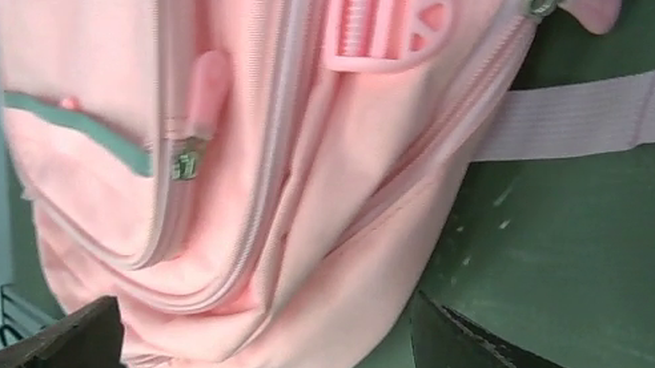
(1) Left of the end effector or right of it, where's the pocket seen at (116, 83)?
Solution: Left, I think.
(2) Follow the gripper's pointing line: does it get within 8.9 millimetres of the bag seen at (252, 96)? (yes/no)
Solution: no
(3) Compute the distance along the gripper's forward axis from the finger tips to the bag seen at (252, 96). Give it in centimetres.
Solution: Something like 7.0 centimetres.
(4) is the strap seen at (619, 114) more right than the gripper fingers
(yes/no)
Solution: yes
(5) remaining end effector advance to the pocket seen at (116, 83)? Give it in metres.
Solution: 0.104 metres.
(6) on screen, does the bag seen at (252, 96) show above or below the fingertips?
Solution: The bag seen at (252, 96) appears above the fingertips in the 2D image.
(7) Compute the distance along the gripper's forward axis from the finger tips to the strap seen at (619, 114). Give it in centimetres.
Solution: Roughly 5.9 centimetres ahead of the tips.
